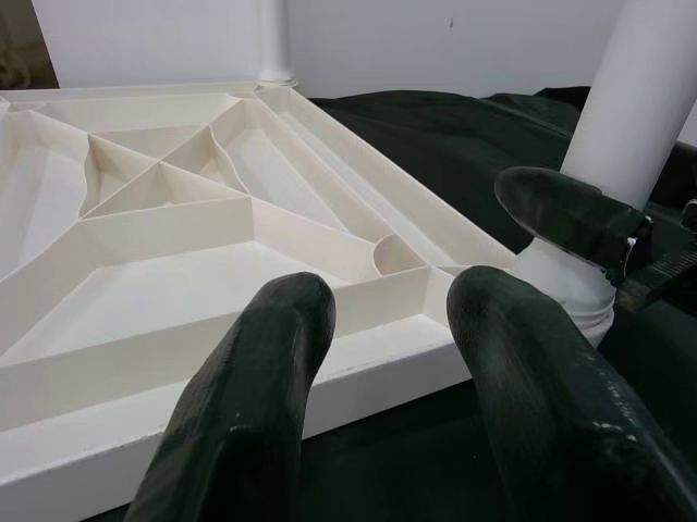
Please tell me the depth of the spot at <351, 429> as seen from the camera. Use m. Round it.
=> I'd estimate 0.19 m.
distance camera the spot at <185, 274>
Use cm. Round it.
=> Looks like 27 cm.
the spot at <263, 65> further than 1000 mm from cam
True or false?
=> false
